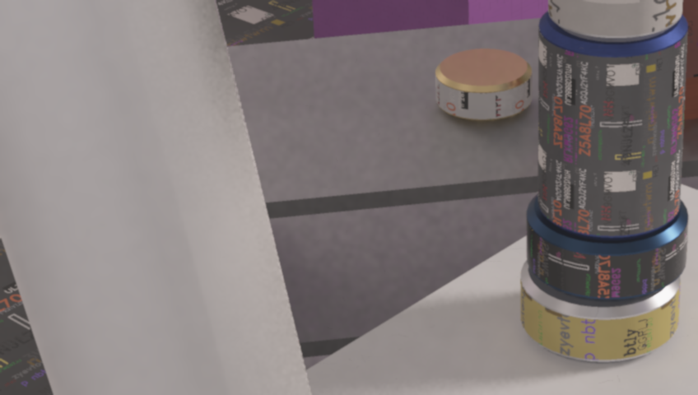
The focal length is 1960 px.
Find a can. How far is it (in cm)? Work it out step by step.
Location: (610, 131)
Endpoints: (538, 124), (682, 128)
Size in pixels = sqrt((682 - 538)**2 + (128 - 124)**2) = 144 px
True size ~ 7.2 cm
Distance = focal length * true size / size in pixels = 1960 * 7.2 / 144 = 98.0 cm
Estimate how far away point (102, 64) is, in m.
0.506
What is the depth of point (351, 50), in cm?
185.0
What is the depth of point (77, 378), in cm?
56.7
